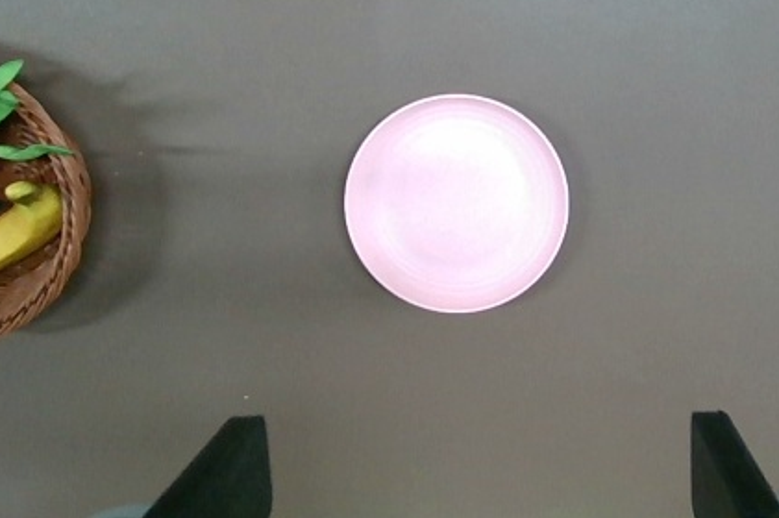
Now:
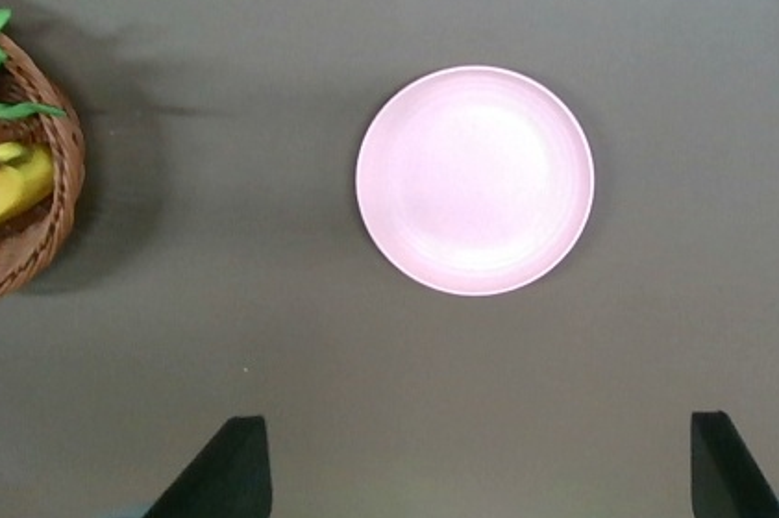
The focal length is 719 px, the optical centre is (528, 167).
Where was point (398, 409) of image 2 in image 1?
[394, 430]
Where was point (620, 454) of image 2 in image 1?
[613, 467]
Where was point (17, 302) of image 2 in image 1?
[24, 339]
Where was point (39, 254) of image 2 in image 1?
[49, 288]
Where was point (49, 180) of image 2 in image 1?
[57, 217]
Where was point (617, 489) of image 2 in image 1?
[612, 503]
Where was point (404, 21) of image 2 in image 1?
[384, 56]
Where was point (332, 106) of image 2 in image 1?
[320, 138]
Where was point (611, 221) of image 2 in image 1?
[589, 236]
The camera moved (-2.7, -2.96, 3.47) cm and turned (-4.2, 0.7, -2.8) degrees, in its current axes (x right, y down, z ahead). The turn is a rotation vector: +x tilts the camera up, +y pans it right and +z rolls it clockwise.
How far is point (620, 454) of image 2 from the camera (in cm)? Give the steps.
In image 1: (613, 467)
Lens distortion: small
Corrected for the turn = (613, 467) rotated by (4.2, -0.7, 2.8) degrees = (589, 410)
Disparity in y = 410 - 454 = -44 px
Pixels from centre = 410 - 167 = 243 px
Depth = (focal length * move down - pixels from centre * move ahead) / disparity = (719 * (-2.96) - 243 * 3.47) / (-44) = (-2128.24 - 843.21) / (-44) = -2971.45 / (-44) = 67.5 cm
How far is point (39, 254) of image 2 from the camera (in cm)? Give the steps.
In image 1: (49, 288)
Lens distortion: small
Corrected for the turn = (49, 288) rotated by (4.2, -0.7, 2.8) degrees = (36, 212)
Disparity in y = 212 - 254 = -42 px
Pixels from centre = 212 - 167 = 45 px
Depth = (focal length * move down - pixels from centre * move ahead) / disparity = (719 * (-2.96) - 45 * 3.47) / (-42) = (-2128.24 - 156.15) / (-42) = -2284.39 / (-42) = 54.4 cm
